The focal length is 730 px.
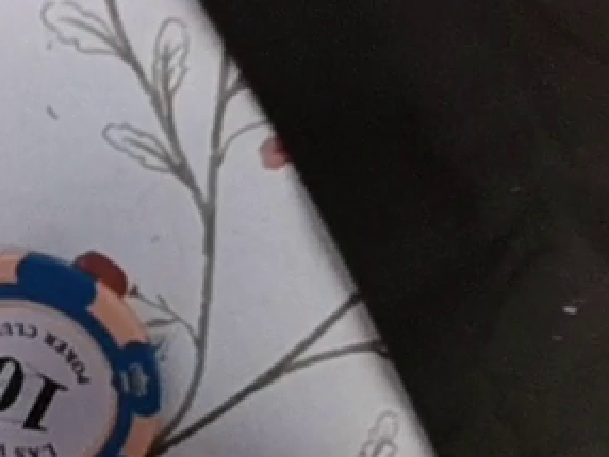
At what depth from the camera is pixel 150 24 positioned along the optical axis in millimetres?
89

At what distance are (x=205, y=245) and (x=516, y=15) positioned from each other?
0.052 meters

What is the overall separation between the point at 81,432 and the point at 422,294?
0.051 metres

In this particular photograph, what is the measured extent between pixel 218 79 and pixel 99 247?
0.027 m

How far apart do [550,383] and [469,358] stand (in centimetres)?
1.5

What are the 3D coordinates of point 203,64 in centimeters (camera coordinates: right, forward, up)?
(-1.3, 9.1, 2.1)

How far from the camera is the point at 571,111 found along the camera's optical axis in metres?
0.096

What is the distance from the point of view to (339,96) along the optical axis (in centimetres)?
9.2

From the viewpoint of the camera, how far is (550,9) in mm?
93

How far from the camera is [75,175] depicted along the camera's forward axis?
0.299ft

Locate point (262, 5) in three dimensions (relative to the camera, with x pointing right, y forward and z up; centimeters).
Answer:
(-0.5, 8.8, 2.8)

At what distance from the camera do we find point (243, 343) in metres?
0.098

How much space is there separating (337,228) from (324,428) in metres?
0.030

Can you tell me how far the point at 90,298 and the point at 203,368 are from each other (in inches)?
0.73

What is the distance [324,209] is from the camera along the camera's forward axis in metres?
0.094

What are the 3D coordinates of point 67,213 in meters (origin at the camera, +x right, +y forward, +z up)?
(-0.031, 0.092, 0.002)

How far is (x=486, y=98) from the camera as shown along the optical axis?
94 millimetres

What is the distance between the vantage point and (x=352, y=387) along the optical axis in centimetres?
10.2
